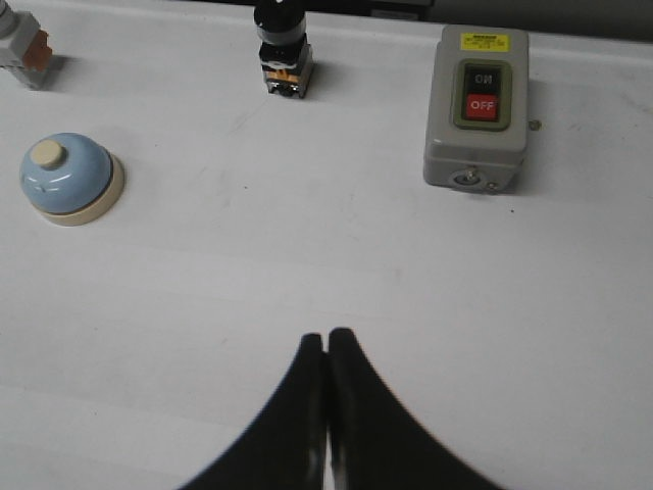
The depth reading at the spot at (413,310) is 12.2 inches.
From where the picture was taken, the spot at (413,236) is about 13.1 inches away.
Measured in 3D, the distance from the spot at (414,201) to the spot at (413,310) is 3.0 inches.
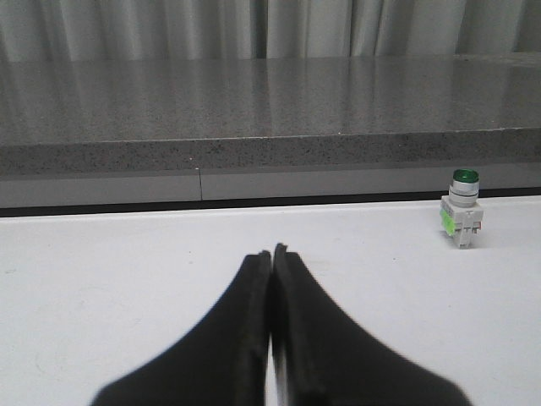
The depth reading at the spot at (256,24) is 40.8 inches.
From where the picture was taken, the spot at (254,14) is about 40.2 inches away.
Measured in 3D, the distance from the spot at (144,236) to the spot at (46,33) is 32.3 inches.
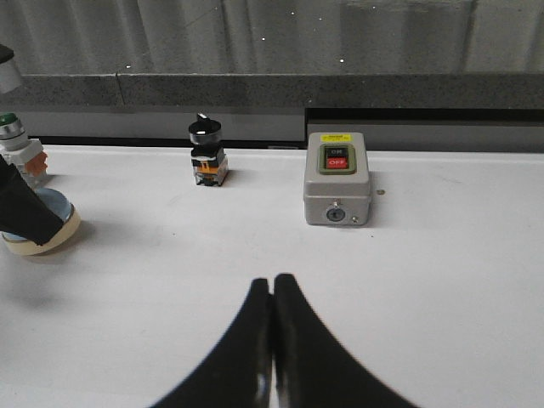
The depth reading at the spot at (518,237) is 14.3 inches.
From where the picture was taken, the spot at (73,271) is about 14.1 inches away.
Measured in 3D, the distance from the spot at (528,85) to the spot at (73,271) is 18.4 inches.
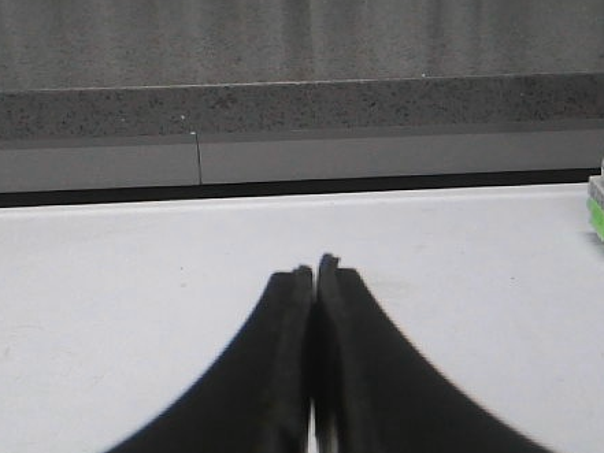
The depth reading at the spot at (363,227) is 19.4 inches.
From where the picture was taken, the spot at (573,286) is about 16.7 inches away.
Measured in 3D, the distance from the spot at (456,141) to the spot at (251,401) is 18.5 inches.
